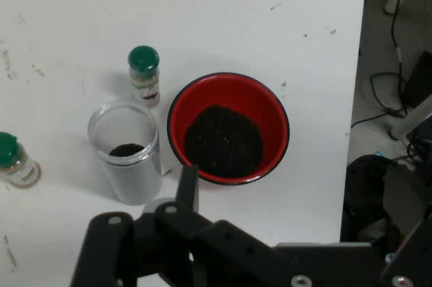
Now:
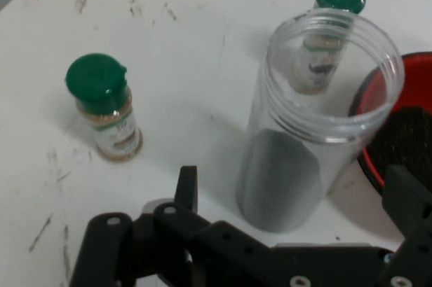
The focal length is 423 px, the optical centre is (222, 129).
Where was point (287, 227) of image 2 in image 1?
[145, 200]
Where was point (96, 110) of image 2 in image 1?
[4, 166]
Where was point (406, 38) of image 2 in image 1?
[206, 56]
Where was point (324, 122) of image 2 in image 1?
[122, 158]
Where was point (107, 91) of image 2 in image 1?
[9, 153]
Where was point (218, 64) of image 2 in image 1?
[82, 102]
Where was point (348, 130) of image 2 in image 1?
[134, 158]
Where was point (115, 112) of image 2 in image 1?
[17, 162]
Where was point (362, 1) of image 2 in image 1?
[156, 59]
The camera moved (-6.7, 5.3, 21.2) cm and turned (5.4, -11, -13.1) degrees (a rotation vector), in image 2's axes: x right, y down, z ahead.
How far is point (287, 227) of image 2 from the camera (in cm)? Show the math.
Match in image 1: (145, 200)
Lens distortion: small
Corrected for the turn = (145, 200) rotated by (-5.4, 11, 13.1) degrees = (207, 229)
Disparity in x = 207 - 287 = -80 px
Pixels from centre = 207 - 222 = -15 px
Depth = (focal length * move right - pixels from centre * move ahead) / disparity = (423 * (-6.7) - (-15) * 21.2) / (-80) = (-2834.1 - (-318)) / (-80) = -2516.1 / (-80) = 31.5 cm
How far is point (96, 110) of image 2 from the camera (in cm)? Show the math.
Match in image 1: (4, 166)
Lens distortion: small
Corrected for the turn = (4, 166) rotated by (-5.4, 11, 13.1) degrees = (90, 164)
Disparity in y = 164 - 110 = 54 px
Pixels from centre = 164 - 129 = 35 px
Depth = (focal length * move down - pixels from centre * move ahead) / disparity = (423 * 5.3 - 35 * 21.2) / 54 = (2241.9 - 742) / 54 = 1499.9 / 54 = 27.8 cm
